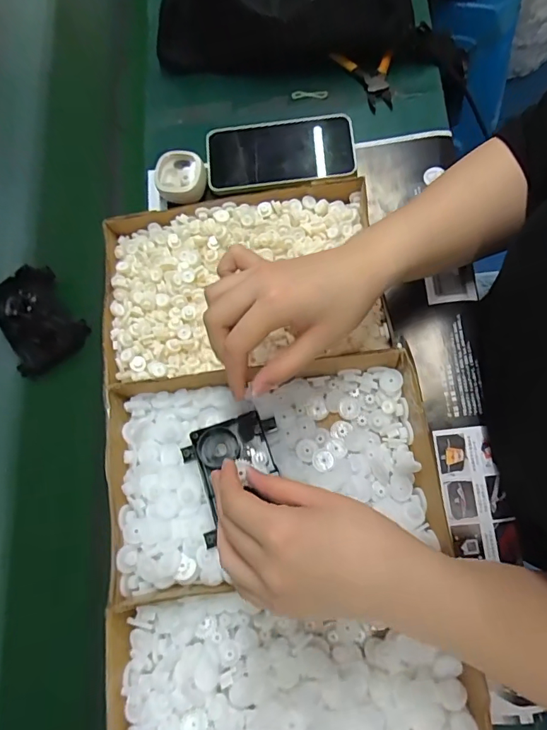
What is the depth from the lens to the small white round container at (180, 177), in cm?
47.6
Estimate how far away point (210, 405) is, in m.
0.35
